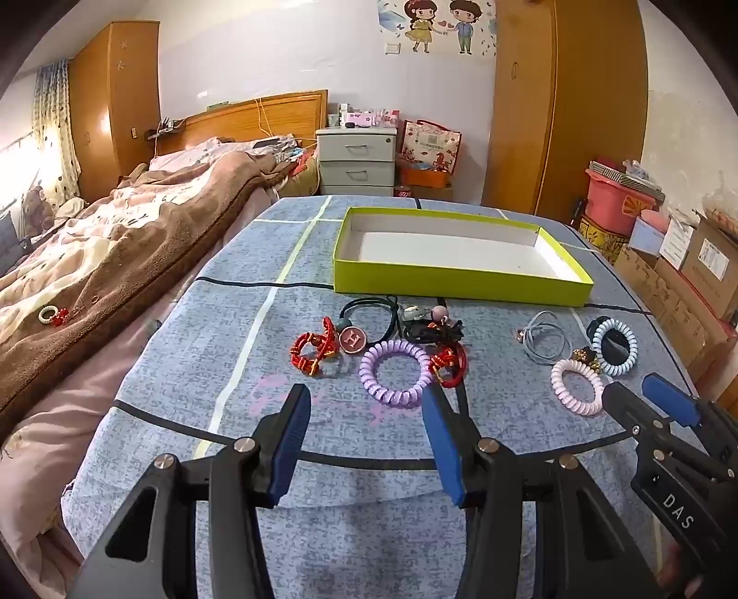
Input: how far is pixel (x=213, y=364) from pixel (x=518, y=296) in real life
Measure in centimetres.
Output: Roughly 27.3 cm.
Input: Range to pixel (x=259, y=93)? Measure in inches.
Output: Depth: 54.0 in.
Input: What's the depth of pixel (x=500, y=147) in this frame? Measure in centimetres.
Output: Looks like 125.9 cm.
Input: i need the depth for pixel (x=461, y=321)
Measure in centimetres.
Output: It's roughly 21.1 cm from the lens.
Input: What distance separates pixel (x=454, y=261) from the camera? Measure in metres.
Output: That's 0.306 m.
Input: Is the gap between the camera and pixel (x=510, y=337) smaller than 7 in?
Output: no
